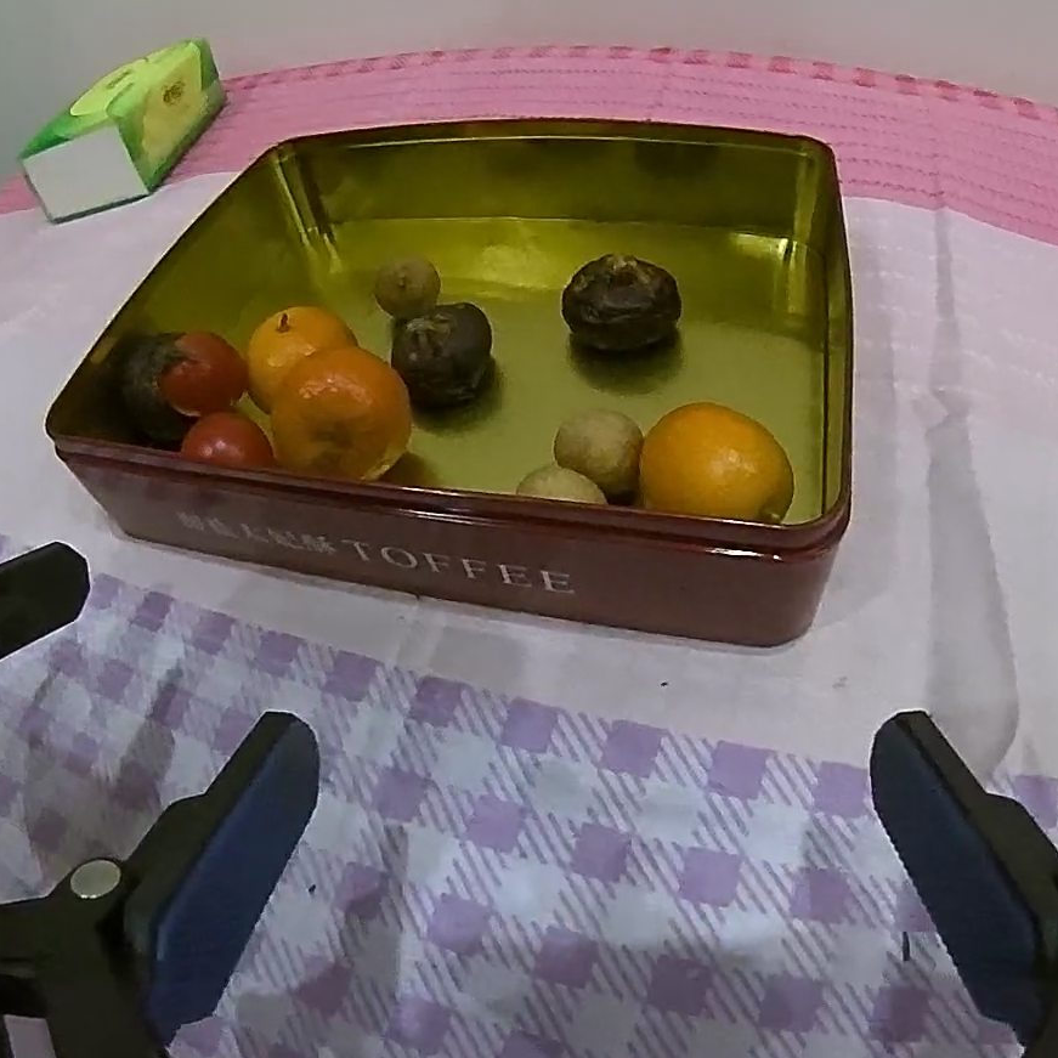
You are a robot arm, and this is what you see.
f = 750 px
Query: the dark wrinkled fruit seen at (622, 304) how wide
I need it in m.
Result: about 0.039 m
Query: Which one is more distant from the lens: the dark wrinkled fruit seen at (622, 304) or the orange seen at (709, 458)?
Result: the dark wrinkled fruit
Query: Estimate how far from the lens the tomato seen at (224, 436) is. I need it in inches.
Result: about 8.2 in
